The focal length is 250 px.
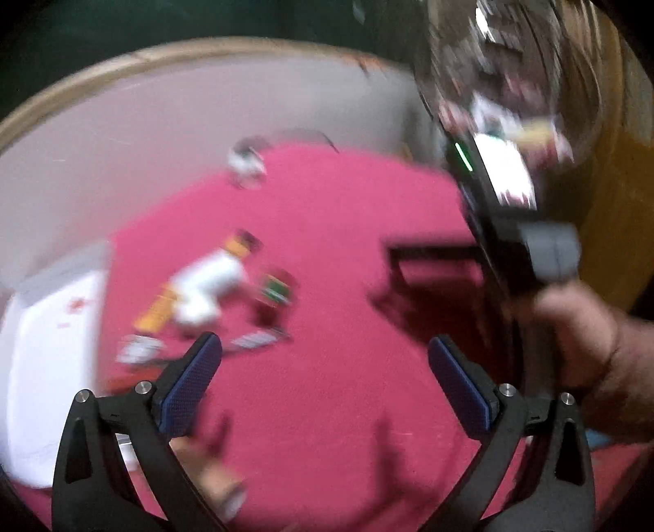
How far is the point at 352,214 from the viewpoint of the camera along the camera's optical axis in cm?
32.9

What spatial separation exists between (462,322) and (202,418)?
0.229m

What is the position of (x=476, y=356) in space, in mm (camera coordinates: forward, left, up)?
(174, -129, -74)

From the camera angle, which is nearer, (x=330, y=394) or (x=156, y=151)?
(x=330, y=394)

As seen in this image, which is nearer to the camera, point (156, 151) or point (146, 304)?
point (146, 304)

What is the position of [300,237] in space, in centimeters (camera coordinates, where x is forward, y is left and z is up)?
(29.4, 2.7, 3.6)

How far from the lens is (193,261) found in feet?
0.878

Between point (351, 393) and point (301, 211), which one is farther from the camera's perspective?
point (301, 211)

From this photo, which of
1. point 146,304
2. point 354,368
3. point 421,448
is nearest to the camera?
point 421,448

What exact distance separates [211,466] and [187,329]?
11.1 centimetres

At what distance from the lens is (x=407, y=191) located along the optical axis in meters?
0.377

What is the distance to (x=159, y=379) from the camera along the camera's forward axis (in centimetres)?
7.0

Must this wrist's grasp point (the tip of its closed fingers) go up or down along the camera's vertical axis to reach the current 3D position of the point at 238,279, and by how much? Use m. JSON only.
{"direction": "up", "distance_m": 0.025}

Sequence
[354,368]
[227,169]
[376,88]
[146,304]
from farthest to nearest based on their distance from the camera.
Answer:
[376,88]
[227,169]
[146,304]
[354,368]

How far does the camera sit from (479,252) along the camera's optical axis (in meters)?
0.137

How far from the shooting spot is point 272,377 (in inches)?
6.81

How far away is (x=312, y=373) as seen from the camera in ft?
0.575

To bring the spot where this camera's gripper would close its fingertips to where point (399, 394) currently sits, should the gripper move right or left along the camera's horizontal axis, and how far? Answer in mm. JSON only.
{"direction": "right", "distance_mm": 56}

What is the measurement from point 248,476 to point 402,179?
1.489 feet

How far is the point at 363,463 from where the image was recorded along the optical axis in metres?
0.125

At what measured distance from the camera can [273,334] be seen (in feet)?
0.656

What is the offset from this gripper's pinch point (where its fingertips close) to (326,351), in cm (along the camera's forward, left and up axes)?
(5.8, -0.2, -3.0)

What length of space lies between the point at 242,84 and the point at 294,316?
1.615 feet

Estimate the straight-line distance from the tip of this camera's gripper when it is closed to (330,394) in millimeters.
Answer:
63

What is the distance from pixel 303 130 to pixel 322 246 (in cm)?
49.5

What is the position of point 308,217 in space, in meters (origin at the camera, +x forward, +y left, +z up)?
(0.327, 0.019, 0.067)

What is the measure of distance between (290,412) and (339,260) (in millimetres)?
160
